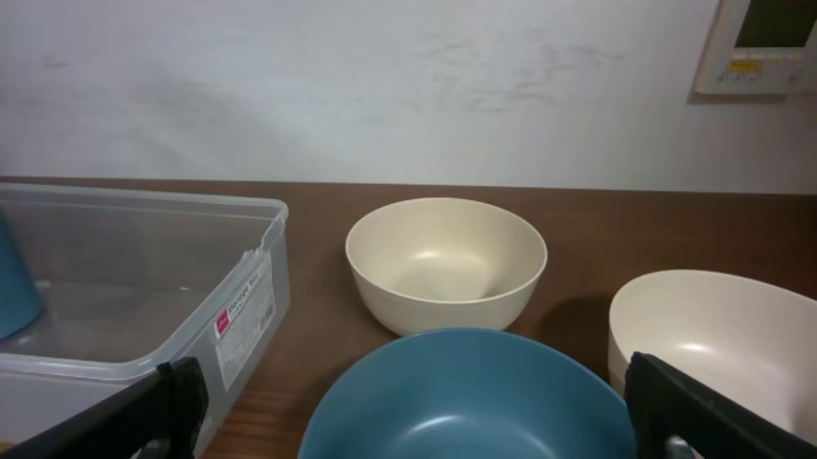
With respect to the gripper tips, the lateral displacement of the label @ (243, 320) is 11 cm left.
With respect to the gripper tips, the lateral displacement of the blue bowl @ (461, 393) is 4 cm right.
With respect to the gripper tips, the lateral displacement of the container @ (157, 265) is 24 cm left.
Along where the gripper points, the separation between its tips and the label @ (243, 320) is 16 cm.
The blue bowl @ (461, 393) lies ahead of the gripper tips, along the gripper axis, by 12 cm.
Going by the hand-eye camera, the hand must shift toward the blue bowl @ (461, 393) down.
